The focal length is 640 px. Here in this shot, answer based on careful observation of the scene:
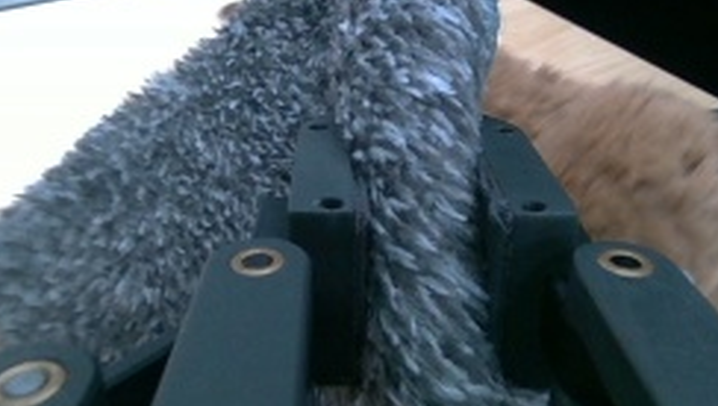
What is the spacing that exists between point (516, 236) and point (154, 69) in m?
0.39

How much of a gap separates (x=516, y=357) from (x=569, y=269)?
0.02 meters

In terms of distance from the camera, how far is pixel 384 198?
3.64 inches

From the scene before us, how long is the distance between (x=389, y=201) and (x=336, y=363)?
0.078 feet

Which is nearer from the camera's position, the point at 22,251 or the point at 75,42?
the point at 22,251

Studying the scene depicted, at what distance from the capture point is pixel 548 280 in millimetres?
84

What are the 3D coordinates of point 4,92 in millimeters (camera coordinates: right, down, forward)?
(-214, -67, 384)

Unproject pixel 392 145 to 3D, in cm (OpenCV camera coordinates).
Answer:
(0.5, -0.9, 9.4)

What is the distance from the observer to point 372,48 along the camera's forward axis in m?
0.10

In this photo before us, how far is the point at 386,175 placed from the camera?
0.306 feet

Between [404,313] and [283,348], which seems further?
[404,313]

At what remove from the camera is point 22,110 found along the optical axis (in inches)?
14.70

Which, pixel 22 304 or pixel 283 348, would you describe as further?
pixel 22 304

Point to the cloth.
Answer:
(331, 75)

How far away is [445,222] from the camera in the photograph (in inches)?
3.58

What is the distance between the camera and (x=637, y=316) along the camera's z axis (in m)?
0.07

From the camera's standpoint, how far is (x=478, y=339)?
8.7 centimetres

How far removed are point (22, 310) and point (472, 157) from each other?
7.98 inches
